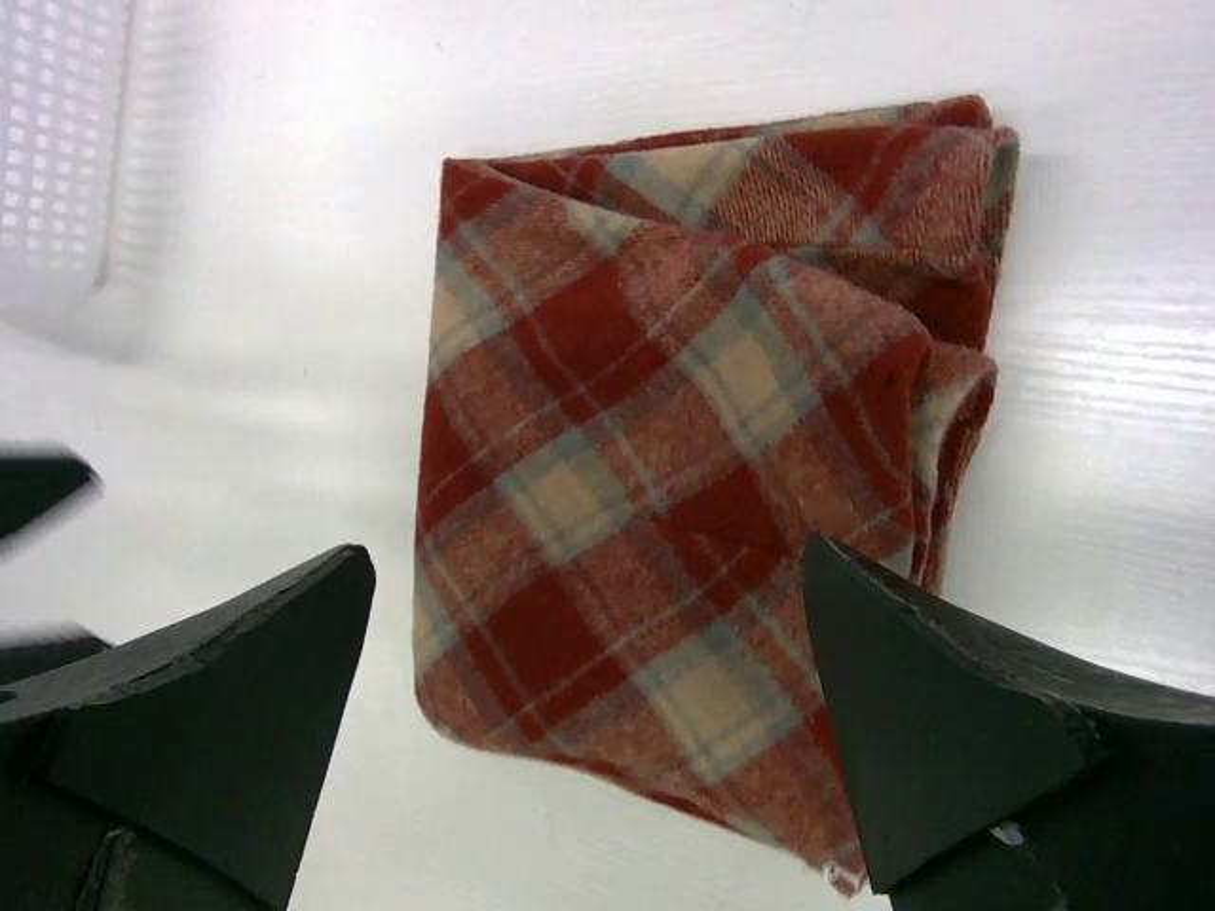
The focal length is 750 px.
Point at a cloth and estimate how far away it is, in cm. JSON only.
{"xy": [707, 340], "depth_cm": 25.2}
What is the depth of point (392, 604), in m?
0.369
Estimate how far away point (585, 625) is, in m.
0.279
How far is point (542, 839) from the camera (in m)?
0.342
